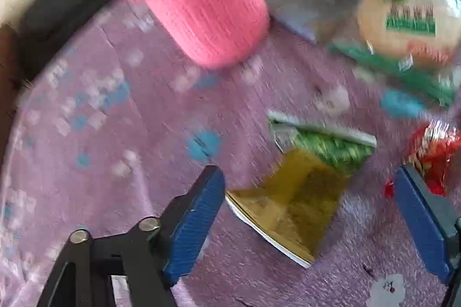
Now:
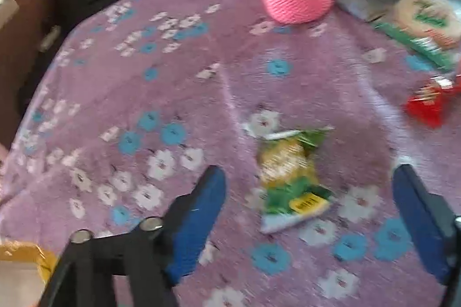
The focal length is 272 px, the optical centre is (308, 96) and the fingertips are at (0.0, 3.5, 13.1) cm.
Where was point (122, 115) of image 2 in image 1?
[69, 216]
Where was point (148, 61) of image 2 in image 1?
[81, 144]
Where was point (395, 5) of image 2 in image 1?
[357, 8]
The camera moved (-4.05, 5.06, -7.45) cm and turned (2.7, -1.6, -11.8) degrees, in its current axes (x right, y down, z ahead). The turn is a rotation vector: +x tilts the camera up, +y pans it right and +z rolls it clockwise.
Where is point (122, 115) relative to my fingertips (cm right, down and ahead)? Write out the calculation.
Same point in image 1: (69, 216)
Lens distortion: too large to triangulate
Estimated depth ≈ 22.9 cm
Right of the camera ≈ -18.9 cm
Down from the camera ≈ 1.9 cm
From the fingertips = (right, down, depth) - fingertips = (-18.9, 1.9, 22.9) - (0.0, 3.5, 13.1) = (-18.9, -1.6, 9.8) cm
Would closing now pinch that exact spot? no
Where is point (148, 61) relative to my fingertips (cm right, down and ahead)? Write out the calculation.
Same point in image 1: (81, 144)
Lens distortion: too large to triangulate
Estimated depth ≈ 28.1 cm
Right of the camera ≈ -19.1 cm
Down from the camera ≈ -4.2 cm
From the fingertips = (right, down, depth) - fingertips = (-19.1, -4.2, 28.1) - (0.0, 3.5, 13.1) = (-19.1, -7.7, 15.0) cm
Would closing now pinch that exact spot? no
